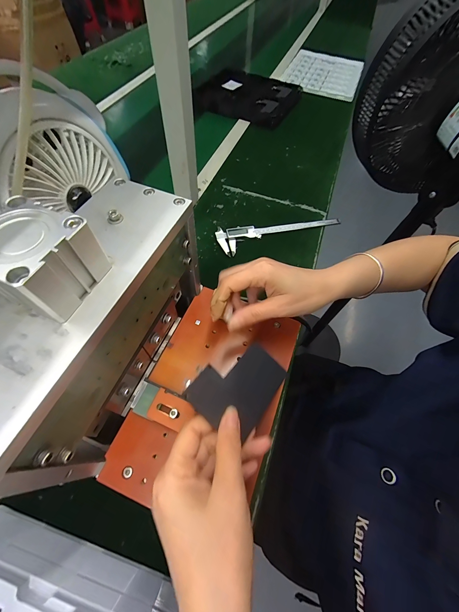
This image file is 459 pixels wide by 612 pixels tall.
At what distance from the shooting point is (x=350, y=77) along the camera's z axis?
1.034 m

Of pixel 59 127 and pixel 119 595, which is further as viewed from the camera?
pixel 59 127

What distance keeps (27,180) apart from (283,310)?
341mm

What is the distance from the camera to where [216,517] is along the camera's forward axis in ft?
0.485

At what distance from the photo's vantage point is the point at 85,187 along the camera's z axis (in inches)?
14.14

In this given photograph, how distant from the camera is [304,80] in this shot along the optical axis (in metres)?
0.950

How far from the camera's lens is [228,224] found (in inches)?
21.27

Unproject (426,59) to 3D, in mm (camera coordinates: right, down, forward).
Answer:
(314, -393, 392)

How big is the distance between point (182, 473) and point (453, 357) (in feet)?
0.897

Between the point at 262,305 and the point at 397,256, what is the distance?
19.4cm

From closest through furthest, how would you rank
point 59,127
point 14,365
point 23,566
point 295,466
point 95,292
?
point 14,365, point 95,292, point 23,566, point 59,127, point 295,466

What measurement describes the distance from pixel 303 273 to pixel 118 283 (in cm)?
17.2

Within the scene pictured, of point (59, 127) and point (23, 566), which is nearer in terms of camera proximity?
point (23, 566)

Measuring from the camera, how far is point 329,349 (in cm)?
112.1

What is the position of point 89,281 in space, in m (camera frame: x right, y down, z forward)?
(-0.091, -0.016, 0.161)

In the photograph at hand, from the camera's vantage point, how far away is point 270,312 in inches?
9.59

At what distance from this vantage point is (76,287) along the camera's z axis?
15.3 cm

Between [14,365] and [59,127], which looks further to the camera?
[59,127]

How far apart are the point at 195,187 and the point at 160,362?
1.381 ft

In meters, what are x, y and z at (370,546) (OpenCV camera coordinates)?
(0.104, 0.177, 0.181)

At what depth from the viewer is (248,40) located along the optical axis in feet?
5.377

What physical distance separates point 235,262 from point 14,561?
463mm

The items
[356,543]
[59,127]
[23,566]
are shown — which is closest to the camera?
[356,543]
